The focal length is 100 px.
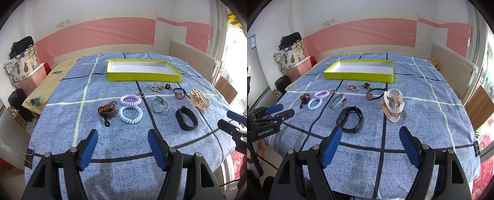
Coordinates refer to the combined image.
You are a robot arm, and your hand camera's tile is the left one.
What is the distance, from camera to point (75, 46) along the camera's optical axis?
48.57 inches

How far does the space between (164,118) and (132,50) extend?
4.779 feet

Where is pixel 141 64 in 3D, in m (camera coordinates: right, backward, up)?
(0.083, -0.425, 0.166)

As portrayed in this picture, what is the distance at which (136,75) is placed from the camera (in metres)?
0.301

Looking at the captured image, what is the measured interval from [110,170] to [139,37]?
5.217 ft

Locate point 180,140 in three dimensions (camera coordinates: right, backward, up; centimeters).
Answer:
(11.4, -15.3, -7.7)

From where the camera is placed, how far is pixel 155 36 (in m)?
1.215

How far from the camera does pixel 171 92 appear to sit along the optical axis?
0.279m

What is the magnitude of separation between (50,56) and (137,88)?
1.806 meters

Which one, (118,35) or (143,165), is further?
(118,35)

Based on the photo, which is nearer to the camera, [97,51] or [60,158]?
[60,158]

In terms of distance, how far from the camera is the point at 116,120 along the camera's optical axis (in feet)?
0.643

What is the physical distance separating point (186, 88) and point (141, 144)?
276mm

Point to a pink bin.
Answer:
(31, 81)

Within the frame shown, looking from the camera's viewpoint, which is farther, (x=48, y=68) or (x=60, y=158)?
(x=48, y=68)

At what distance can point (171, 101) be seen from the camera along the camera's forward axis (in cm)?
24.2

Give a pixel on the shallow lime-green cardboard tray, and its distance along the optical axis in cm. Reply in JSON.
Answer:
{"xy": [143, 76], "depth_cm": 30.5}

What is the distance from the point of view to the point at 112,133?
6.74 inches

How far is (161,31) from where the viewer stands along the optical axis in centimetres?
115.0
